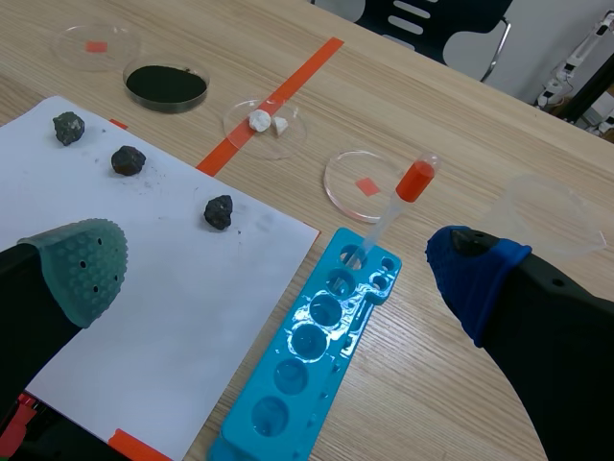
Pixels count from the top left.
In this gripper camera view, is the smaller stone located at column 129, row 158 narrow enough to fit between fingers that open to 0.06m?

Yes.

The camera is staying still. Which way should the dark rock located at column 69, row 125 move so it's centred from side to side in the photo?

Right.

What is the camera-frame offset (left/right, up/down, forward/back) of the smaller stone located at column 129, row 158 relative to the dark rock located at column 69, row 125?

0.056m right, 0.031m down, 0.005m back.

